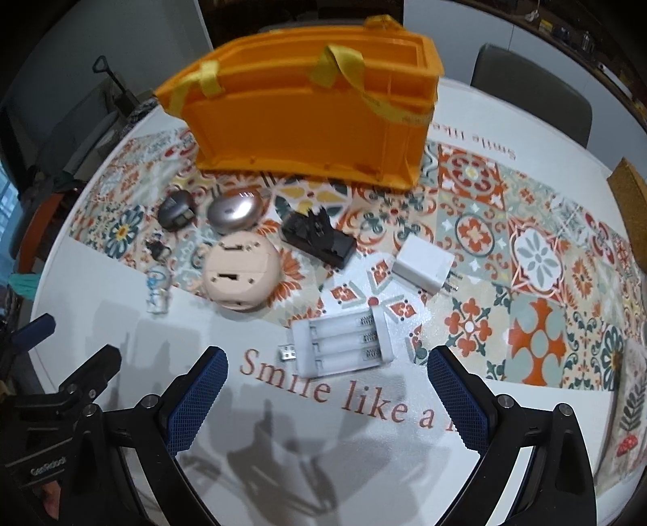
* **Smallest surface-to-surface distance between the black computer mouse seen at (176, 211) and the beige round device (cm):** 8.5
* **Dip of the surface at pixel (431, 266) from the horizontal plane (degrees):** 3
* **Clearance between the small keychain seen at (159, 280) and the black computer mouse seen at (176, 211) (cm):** 1.6
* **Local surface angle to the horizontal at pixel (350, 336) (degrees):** 4
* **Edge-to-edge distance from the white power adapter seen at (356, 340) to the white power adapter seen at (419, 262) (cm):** 3.4
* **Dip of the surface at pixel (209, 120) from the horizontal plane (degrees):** 79
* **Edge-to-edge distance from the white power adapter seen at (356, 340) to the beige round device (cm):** 3.0
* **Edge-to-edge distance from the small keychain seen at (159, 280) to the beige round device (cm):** 6.7
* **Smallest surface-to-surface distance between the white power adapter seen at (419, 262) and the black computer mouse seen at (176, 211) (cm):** 22.4
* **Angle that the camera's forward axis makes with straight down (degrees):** 26
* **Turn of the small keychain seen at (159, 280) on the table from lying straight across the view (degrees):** 63
